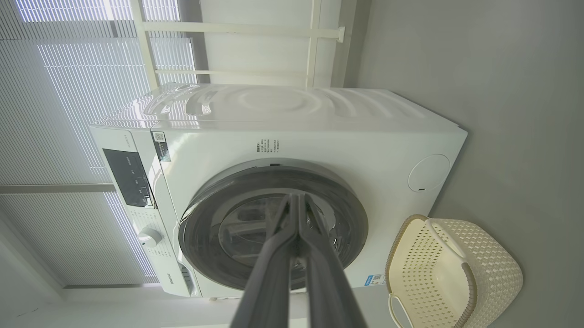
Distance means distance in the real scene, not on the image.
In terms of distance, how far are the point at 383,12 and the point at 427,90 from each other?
495 mm

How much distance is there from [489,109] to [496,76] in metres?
0.068

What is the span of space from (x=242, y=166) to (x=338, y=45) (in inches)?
43.09

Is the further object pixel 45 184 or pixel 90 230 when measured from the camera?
pixel 90 230

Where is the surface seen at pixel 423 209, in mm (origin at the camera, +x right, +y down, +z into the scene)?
(365, 73, 612)

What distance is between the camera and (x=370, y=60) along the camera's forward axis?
3.402ft

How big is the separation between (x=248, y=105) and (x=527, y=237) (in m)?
0.664

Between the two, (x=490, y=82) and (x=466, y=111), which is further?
(x=466, y=111)

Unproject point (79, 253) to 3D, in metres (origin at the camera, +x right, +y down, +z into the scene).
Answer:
(-1.907, 0.634, 1.963)

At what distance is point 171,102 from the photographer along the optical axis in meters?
0.585

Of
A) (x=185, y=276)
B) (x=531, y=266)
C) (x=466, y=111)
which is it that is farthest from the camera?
(x=185, y=276)

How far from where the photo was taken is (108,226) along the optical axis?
1851mm

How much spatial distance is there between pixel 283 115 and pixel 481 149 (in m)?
0.460

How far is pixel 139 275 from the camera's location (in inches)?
84.99

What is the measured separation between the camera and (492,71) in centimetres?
46.1

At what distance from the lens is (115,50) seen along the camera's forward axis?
1.254 metres

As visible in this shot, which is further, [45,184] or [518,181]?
[45,184]

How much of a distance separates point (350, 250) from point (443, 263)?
0.260 meters

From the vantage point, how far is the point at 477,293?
0.361 meters

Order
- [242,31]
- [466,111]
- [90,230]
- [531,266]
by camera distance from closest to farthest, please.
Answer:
[531,266]
[466,111]
[242,31]
[90,230]

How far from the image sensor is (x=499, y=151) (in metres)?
0.452

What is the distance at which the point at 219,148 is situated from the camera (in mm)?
466

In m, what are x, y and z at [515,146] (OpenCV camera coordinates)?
(0.441, -0.073, 0.420)
